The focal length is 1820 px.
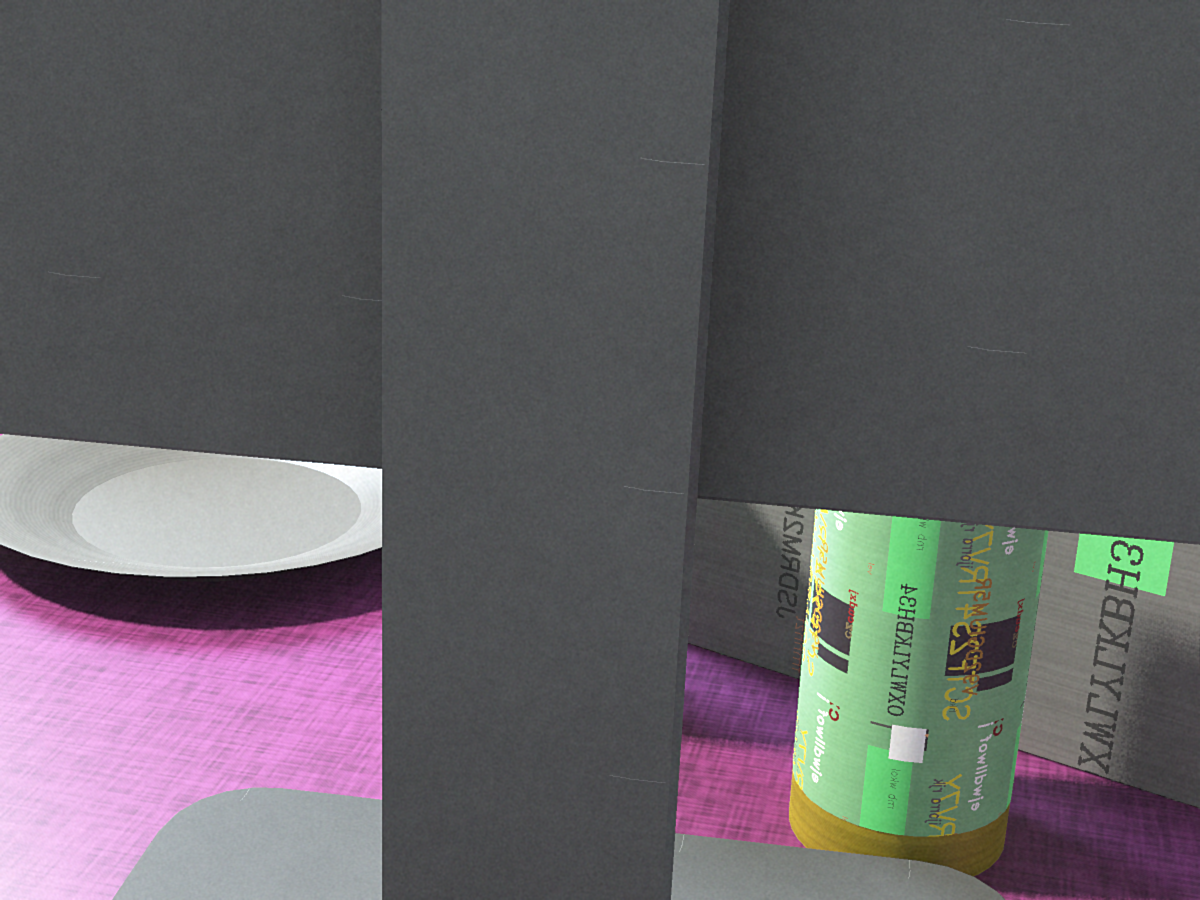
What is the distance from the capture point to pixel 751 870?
1.510ft

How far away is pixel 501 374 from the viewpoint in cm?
31.6

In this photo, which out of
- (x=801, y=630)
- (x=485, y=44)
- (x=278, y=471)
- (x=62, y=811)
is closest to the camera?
(x=485, y=44)

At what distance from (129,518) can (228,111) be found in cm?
35.9

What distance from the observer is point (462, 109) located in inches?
11.86

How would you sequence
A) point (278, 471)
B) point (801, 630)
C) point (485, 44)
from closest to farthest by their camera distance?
point (485, 44) < point (801, 630) < point (278, 471)

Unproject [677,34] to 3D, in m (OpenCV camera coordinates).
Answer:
(0.012, -0.067, 0.292)

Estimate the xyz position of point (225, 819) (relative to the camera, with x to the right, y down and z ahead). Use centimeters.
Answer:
(-9.7, 9.6, 47.2)

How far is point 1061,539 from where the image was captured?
1.692 ft

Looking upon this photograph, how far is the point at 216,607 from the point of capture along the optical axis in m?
0.611

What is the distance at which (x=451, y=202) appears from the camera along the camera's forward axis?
1.007ft

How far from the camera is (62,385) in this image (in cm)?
35.9

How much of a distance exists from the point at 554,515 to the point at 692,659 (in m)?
0.274

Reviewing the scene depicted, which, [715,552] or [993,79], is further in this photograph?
[715,552]

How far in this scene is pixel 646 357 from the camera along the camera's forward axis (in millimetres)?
312

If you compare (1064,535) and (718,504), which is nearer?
(1064,535)

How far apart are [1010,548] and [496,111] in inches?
7.97

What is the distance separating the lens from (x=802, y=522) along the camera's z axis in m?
0.562

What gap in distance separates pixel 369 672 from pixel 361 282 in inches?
9.94

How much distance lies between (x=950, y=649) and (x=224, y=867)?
0.616 ft

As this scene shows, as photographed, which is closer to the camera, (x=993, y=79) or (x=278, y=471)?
(x=993, y=79)

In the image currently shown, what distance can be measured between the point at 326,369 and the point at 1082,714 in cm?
27.8

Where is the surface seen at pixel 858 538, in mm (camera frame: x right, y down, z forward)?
(64, 22, 450)
